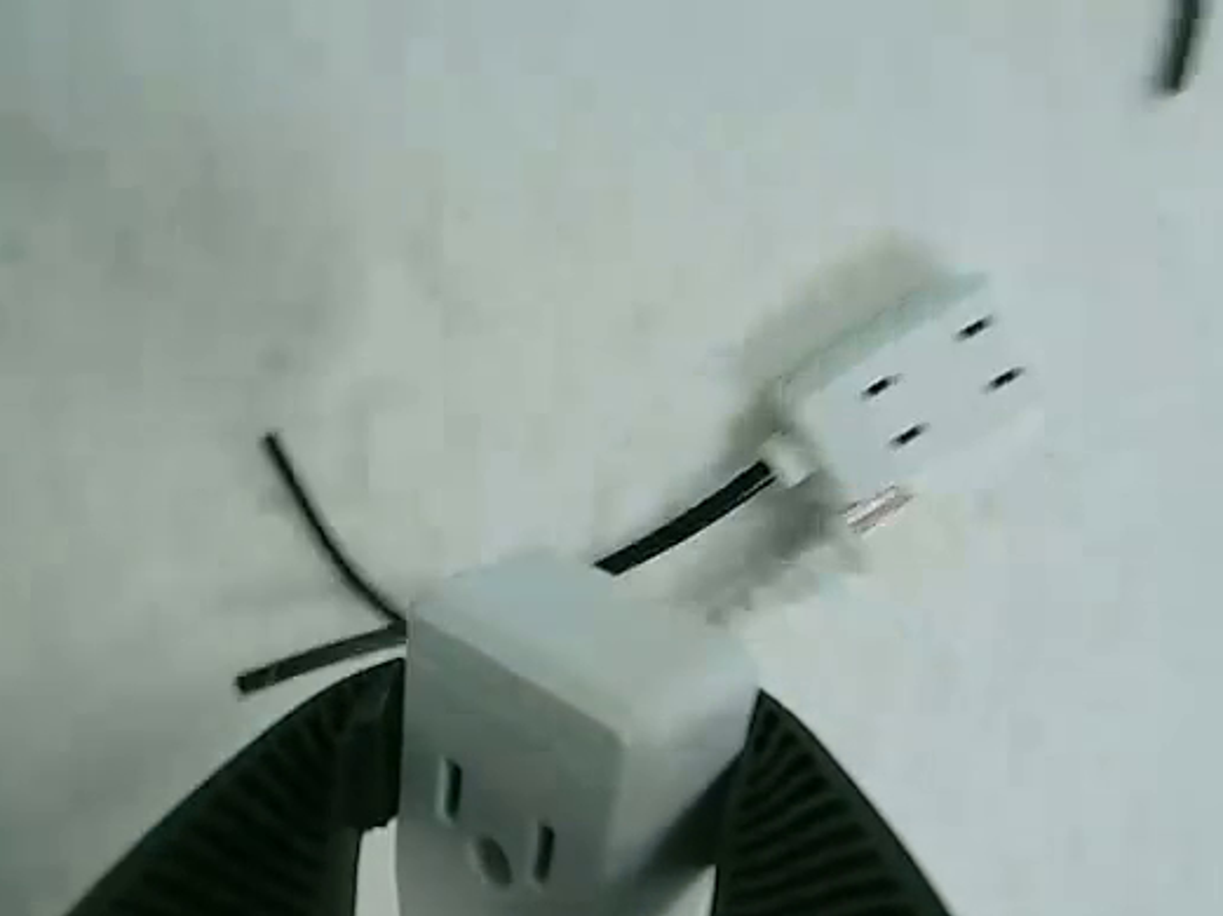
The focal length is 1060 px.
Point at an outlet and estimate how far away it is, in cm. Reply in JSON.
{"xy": [923, 381], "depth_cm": 21.7}
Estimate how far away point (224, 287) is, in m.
0.233
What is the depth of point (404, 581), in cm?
24.2
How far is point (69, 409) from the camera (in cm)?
23.8
